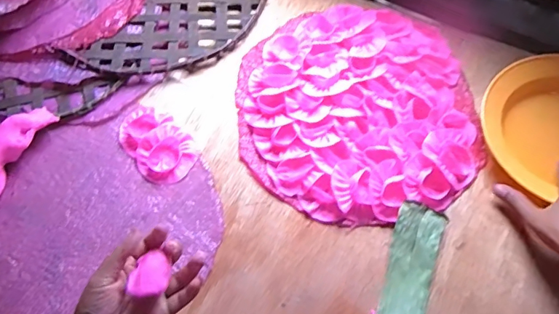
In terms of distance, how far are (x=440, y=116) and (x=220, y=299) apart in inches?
14.73

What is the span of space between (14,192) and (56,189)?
0.185 ft

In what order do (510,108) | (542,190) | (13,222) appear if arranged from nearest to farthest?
(13,222) → (542,190) → (510,108)

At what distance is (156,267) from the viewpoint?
0.415 metres

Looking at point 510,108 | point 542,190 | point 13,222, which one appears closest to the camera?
point 13,222

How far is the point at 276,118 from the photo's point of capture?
62.8 centimetres

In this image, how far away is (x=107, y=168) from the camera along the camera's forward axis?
0.585m

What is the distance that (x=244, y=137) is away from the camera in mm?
627

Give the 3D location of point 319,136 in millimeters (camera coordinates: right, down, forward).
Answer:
(50, -28, 622)

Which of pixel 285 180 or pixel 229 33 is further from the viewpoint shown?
pixel 229 33

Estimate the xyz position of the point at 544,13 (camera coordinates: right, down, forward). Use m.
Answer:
(0.409, -0.226, 0.776)

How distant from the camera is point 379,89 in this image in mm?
655

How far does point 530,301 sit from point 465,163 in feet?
0.576

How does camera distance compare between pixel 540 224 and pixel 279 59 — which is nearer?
pixel 540 224

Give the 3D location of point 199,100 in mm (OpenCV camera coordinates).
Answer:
(-117, -81, 648)

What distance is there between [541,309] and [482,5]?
19.59 inches

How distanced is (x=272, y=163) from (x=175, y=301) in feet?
0.778

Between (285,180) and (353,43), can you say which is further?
(353,43)

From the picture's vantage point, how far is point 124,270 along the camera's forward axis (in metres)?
0.424

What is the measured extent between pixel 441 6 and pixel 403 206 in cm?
46.1

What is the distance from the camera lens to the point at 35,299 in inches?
20.06

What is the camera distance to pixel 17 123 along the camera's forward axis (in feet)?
1.804

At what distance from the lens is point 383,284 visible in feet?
1.867
